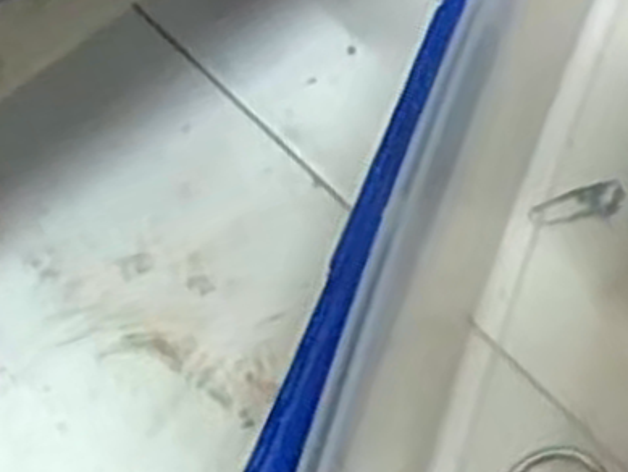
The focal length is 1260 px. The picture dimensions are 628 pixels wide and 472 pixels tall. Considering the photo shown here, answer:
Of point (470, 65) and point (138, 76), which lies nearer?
point (470, 65)

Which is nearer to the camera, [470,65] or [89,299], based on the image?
[470,65]

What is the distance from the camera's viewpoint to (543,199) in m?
0.530

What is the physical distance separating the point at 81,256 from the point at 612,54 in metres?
0.251

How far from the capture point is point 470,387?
493mm

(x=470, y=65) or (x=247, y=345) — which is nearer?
(x=470, y=65)

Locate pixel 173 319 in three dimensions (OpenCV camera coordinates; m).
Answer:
(-0.057, 0.034, 0.520)

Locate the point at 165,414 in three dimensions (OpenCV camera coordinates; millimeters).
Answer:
(-58, 69, 499)

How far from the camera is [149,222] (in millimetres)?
540

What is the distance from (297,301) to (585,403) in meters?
0.122

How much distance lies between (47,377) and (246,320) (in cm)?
8.1

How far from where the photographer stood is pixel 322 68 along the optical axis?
571 mm

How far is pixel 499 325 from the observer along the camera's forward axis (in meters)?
0.506

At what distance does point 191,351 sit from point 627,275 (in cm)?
18.0

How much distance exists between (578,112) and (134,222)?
0.199m

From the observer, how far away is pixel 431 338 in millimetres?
502

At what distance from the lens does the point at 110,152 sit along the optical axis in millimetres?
558

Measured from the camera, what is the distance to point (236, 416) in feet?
1.634

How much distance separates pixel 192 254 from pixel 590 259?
6.53 inches

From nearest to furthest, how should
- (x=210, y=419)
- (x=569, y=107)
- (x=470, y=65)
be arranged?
1. (x=470, y=65)
2. (x=210, y=419)
3. (x=569, y=107)

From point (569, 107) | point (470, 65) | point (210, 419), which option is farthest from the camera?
point (569, 107)

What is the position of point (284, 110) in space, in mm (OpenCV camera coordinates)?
(-13, -56, 562)

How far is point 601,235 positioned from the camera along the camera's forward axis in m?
0.521
